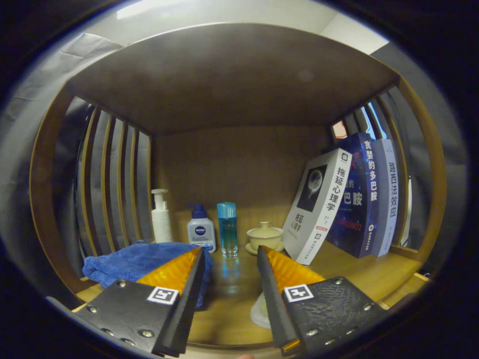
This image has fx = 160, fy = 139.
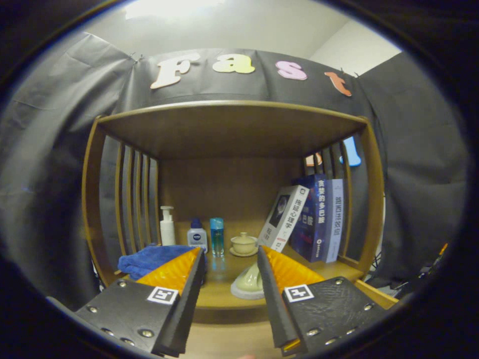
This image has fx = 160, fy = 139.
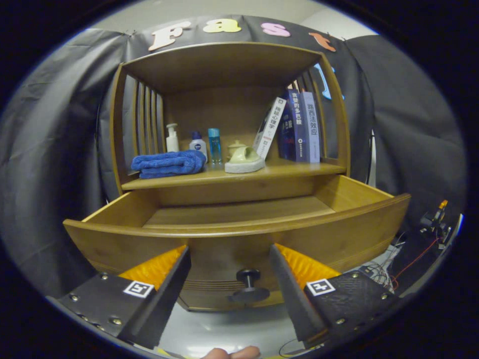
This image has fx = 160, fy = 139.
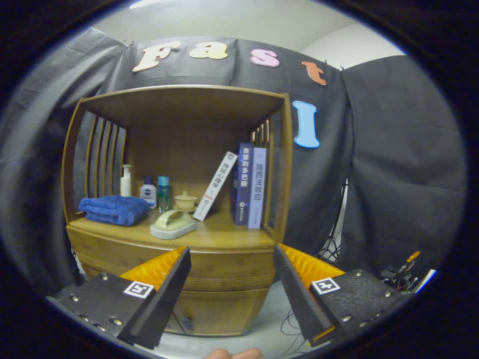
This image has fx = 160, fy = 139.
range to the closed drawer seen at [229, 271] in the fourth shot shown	29.8 centimeters
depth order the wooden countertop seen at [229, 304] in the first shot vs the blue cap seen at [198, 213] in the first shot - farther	the blue cap
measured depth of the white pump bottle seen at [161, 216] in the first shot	33.5 centimeters
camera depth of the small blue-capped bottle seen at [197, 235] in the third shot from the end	46.6 centimeters
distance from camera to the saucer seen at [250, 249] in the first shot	33.3 centimeters
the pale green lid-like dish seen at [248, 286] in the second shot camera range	23.4 centimeters
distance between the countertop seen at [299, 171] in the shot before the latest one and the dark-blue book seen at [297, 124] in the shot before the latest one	20.8 centimeters
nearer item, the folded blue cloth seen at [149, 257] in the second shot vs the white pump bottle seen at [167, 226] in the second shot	the folded blue cloth
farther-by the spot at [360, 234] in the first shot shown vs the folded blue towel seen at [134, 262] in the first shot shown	5.4 centimeters
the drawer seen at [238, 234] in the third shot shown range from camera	13.8 centimeters
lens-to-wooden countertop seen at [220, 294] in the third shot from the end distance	24.3 centimeters
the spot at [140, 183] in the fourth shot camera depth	59.8 centimeters
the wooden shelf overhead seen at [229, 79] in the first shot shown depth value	22.5 centimeters
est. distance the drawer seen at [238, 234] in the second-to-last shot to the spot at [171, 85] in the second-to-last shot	64.6 centimeters
